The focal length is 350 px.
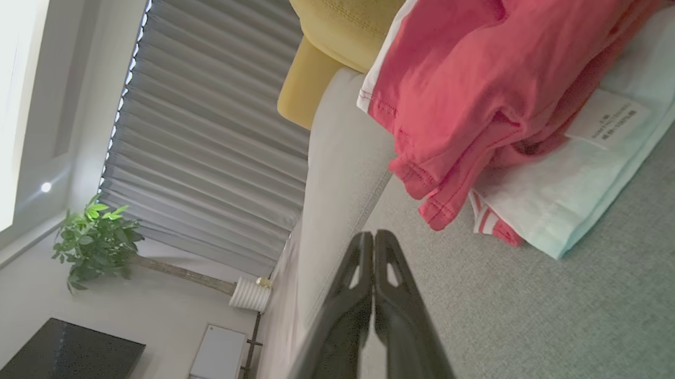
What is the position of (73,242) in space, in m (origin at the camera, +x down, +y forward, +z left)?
(0.476, 3.258, 2.317)

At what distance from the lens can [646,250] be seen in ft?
0.42

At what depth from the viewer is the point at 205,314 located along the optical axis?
11.459 feet

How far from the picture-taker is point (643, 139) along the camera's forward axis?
14.3 centimetres

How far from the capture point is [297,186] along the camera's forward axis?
13.511 feet

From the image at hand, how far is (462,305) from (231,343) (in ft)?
10.04

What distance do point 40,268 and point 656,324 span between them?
413.7 centimetres

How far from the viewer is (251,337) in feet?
11.28

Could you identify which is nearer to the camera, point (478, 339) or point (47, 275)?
point (478, 339)

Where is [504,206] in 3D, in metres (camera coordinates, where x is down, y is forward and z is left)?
(0.009, 0.186, -0.092)

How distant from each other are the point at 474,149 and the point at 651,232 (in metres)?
0.08

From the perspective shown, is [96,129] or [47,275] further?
[96,129]

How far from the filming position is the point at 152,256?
383.7 cm

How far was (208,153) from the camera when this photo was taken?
3.97 meters

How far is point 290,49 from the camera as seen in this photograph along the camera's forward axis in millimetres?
3647

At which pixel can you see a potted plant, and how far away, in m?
[95, 242], 3.330 m

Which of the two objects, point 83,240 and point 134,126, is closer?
point 83,240

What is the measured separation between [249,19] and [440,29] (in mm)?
3765
